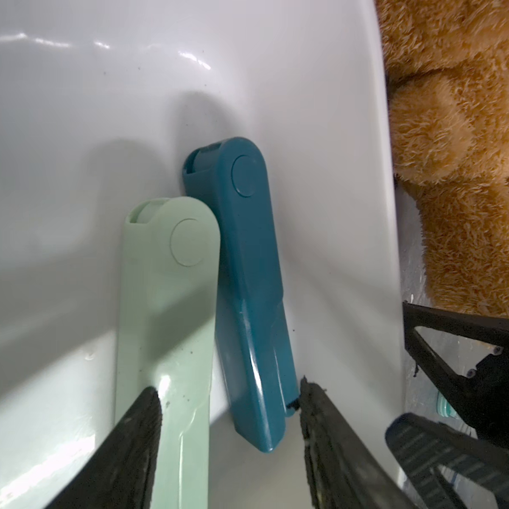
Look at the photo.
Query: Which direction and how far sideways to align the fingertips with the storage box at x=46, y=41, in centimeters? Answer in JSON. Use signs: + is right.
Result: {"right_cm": -5.7}
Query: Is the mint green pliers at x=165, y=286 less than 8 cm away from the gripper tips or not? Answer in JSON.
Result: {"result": true}
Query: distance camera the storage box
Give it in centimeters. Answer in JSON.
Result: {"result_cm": 8.7}
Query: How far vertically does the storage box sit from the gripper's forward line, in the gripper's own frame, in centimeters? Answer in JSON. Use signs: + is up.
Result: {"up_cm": 10.0}
